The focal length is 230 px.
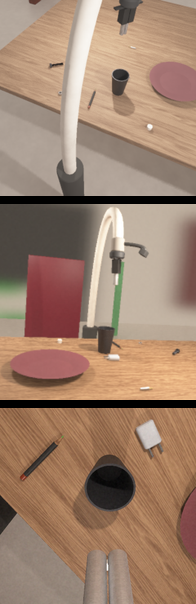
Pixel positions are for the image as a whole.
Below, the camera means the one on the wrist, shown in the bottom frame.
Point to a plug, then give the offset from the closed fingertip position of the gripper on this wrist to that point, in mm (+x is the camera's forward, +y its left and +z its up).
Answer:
[149, 436], offset (225, -80, 152)

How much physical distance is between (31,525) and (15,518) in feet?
3.12

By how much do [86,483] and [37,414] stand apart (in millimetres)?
160

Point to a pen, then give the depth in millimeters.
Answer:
(41, 458), 408 millimeters

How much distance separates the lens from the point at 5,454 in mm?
417

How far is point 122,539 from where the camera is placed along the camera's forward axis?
0.49 meters

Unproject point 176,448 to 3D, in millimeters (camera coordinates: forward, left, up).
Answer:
(400, -142, 103)

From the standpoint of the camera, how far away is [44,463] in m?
0.42

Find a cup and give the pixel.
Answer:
[110, 485]

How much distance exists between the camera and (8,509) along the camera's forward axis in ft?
2.35

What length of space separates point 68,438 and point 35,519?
180mm

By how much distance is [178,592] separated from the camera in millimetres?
547

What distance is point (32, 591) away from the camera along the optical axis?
1.61 metres

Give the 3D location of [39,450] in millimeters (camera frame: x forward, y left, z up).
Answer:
(411, 104, 99)

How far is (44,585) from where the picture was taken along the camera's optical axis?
5.192 feet

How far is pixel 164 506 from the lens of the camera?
45.0 cm
